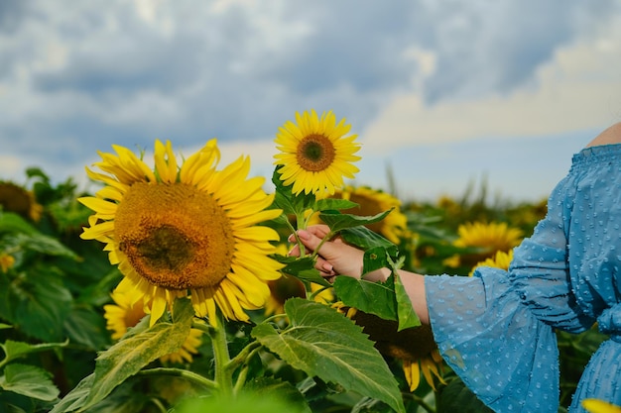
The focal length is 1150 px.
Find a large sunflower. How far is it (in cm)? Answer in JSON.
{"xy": [186, 229], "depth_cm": 134.2}
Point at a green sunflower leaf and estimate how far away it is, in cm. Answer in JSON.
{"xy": [131, 358], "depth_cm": 135.1}
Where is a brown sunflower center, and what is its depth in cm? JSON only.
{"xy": [175, 236], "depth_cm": 134.0}
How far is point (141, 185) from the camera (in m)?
1.360
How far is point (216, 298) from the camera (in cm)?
140.2
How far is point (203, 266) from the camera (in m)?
1.356
